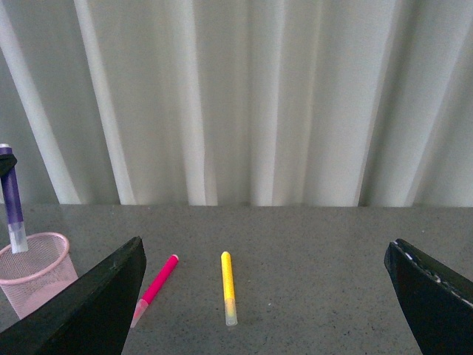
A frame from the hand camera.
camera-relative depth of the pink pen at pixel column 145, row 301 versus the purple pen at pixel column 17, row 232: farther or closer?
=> farther
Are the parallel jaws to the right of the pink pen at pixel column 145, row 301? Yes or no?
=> Yes.
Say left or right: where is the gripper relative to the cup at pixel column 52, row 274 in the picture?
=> right
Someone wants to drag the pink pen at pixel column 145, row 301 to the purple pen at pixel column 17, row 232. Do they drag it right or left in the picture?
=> left
